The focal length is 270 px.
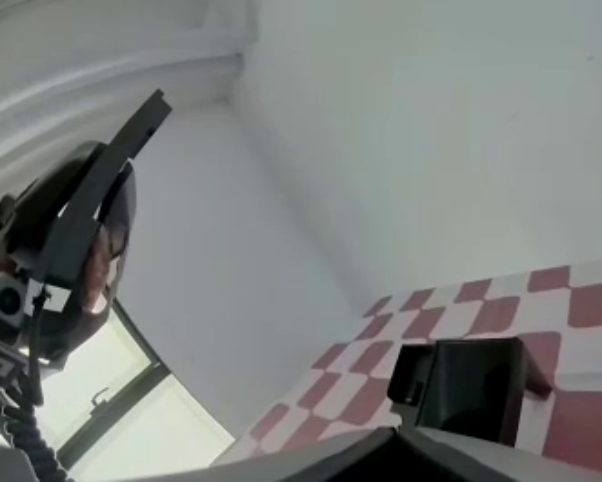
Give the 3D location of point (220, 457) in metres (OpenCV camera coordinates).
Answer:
(-0.176, 0.383, 0.435)

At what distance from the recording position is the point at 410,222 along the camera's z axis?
1120mm

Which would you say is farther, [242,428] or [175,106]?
[175,106]

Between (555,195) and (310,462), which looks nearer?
(310,462)

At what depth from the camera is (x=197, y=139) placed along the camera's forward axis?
5.215ft

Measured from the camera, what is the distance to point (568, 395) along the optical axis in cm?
13.3

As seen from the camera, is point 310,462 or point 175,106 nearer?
point 310,462

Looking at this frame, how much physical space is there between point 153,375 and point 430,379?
1.61m

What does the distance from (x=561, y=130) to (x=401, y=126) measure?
55.9cm

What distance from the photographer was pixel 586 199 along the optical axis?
546 millimetres

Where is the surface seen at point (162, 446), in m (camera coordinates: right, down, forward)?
(-0.831, 1.040, 1.272)

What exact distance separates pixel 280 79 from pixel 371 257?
1.00m

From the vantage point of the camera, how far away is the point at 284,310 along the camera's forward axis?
148.8cm

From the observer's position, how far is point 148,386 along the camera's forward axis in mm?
1343

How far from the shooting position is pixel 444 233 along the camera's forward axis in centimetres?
101.0

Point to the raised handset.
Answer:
(84, 206)

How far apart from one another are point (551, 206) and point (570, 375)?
78.4 cm

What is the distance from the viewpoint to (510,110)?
25.83 inches
